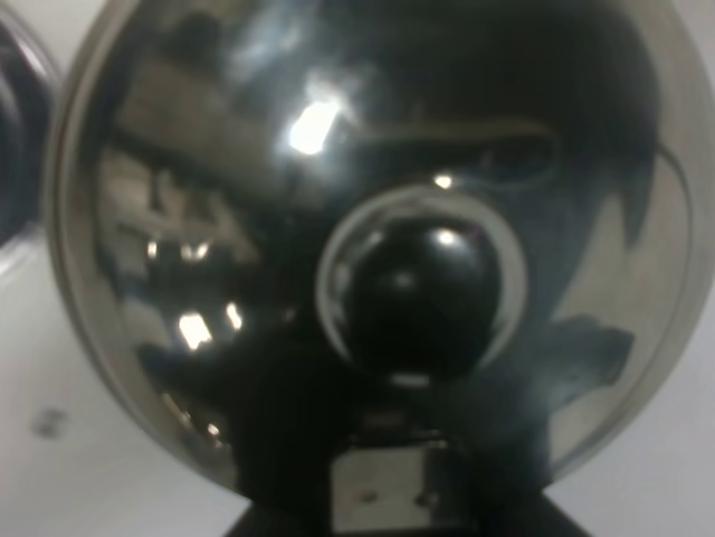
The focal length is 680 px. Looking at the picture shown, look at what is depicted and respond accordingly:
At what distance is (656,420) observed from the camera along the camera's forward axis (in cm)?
32.9

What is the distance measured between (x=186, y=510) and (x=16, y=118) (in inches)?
7.58

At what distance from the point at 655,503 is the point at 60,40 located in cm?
31.2

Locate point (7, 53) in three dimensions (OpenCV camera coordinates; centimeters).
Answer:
(-10.0, -6.1, 19.4)

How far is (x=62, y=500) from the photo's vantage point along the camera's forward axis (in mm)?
266

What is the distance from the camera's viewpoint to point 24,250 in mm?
211

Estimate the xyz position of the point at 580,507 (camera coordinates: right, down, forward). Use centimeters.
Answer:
(10.9, 11.7, 34.1)

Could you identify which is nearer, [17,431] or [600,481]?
[17,431]

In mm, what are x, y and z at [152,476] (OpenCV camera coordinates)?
(-88, 87, 290)

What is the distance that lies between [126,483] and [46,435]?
1.93 inches

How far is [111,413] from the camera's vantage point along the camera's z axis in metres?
0.261

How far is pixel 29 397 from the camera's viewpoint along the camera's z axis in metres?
0.236

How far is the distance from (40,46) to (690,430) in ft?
1.016

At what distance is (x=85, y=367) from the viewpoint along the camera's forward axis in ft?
0.801

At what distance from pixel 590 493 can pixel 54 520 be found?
0.244 m

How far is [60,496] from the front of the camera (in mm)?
265

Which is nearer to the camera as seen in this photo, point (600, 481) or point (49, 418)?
point (49, 418)

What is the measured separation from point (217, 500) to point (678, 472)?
0.711ft

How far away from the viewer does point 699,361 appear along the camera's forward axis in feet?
1.060

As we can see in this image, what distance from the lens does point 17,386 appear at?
231mm
